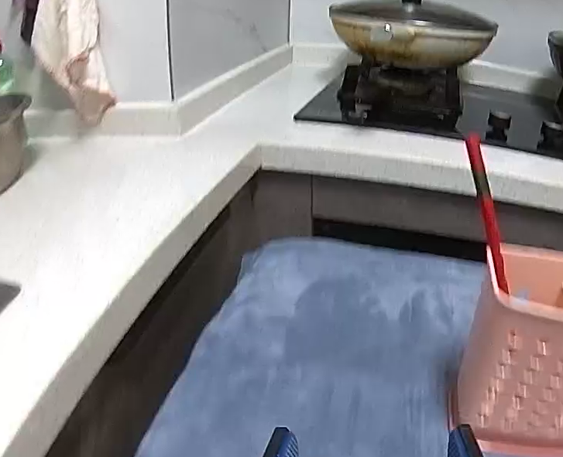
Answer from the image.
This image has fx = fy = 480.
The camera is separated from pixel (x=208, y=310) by 61.2 centimetres.
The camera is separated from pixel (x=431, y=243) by 70.3 centimetres.
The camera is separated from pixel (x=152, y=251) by 45.4 centimetres.
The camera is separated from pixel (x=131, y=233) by 48.7 centimetres.
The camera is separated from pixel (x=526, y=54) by 100.4 centimetres.
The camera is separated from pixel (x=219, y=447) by 33.1 centimetres.
